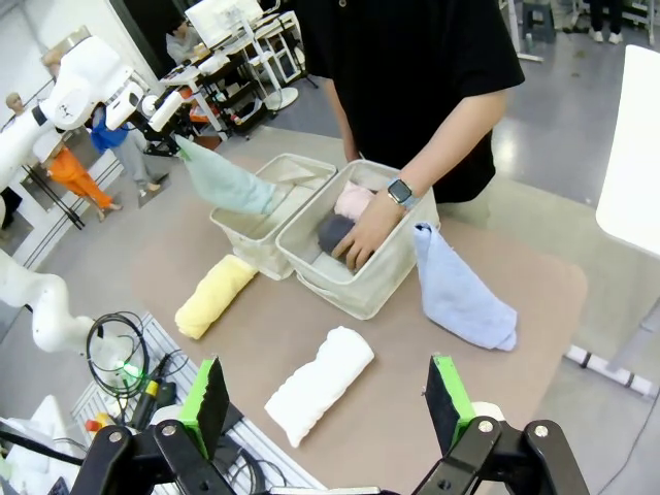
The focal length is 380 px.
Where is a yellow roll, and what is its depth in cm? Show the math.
Location: (230, 275)
Endpoints: (181, 332), (243, 260)
Apparent size = √((243 − 181)² + (332 − 260)²) = 95 px
Physical size ≈ 22.2 cm
Distance from the camera = focal length × physical size ÷ apparent size = 380 × 22.2 ÷ 95 = 88.8 cm
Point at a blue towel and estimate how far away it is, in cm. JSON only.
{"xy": [457, 301], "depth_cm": 59.7}
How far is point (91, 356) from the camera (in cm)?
88.5
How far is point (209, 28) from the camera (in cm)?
275.1
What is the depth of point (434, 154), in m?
0.63
